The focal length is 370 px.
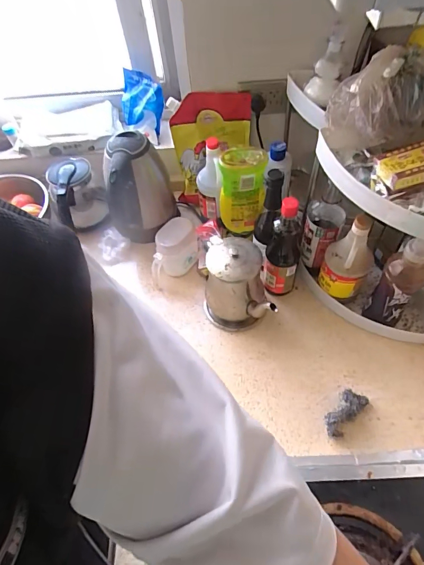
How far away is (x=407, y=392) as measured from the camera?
66.2cm

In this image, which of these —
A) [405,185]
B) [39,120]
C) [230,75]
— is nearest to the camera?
[405,185]

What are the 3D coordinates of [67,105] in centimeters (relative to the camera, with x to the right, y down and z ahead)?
(-37.4, -45.9, 95.5)

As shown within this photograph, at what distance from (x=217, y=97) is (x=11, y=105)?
0.569m

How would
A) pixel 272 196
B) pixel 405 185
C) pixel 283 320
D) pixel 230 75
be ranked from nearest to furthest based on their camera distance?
pixel 405 185, pixel 272 196, pixel 283 320, pixel 230 75

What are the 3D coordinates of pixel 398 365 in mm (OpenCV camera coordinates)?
(352, 157, 692)

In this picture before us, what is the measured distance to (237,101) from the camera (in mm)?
812

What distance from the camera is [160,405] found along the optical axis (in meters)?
0.250

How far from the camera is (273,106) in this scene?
2.666ft

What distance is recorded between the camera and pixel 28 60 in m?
0.929

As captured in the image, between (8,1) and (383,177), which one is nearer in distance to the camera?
(383,177)

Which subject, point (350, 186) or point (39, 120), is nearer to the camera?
point (350, 186)

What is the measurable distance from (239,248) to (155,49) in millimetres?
629

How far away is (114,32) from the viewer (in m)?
0.854

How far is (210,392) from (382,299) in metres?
0.502

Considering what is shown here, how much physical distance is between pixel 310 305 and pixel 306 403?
8.23 inches

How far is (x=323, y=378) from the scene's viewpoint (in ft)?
2.271

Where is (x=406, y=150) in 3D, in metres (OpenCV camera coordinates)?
(0.288, -0.195, 0.544)

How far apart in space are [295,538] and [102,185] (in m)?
0.908

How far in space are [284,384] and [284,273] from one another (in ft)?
0.698

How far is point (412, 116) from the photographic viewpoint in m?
0.534

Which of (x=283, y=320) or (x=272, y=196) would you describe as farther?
(x=283, y=320)

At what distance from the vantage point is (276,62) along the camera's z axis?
101.7 cm
